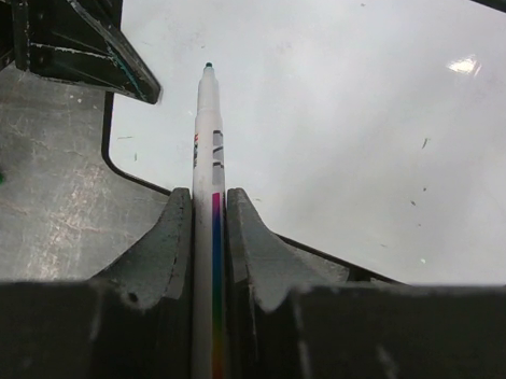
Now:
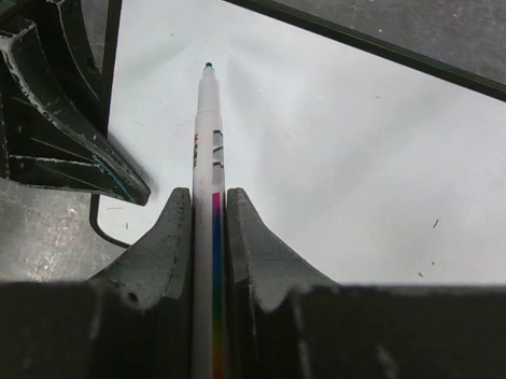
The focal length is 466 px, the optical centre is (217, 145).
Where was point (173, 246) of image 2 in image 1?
on the gripper
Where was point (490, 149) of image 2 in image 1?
[465, 58]
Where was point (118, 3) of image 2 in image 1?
out of view
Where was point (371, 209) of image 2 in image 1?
[357, 128]
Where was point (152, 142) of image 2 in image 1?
[155, 57]
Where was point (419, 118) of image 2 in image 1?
[399, 26]
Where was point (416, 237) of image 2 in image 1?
[398, 159]
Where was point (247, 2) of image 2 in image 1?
out of view
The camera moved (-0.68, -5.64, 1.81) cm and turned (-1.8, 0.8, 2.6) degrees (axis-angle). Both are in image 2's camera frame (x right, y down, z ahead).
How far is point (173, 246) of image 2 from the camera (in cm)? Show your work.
Same point in image 1: it moves with the camera, so can't triangulate
Depth by eye ≈ 9.6 cm
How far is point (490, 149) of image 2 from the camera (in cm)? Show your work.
Same point in image 1: (465, 58)
Lens distortion: small
Without the rotation = (465, 58) rotated by (1.8, -0.8, -2.6) degrees = (454, 32)
Disparity in y = 32 - 149 = -117 px
Pixels from centre = 32 - 145 = -113 px
Depth = (focal length * move down - pixels from centre * move ahead) / disparity = (466 * (-5.64) - (-113) * 1.81) / (-117) = (-2628.24 - (-204.53)) / (-117) = -2423.71 / (-117) = 20.7 cm
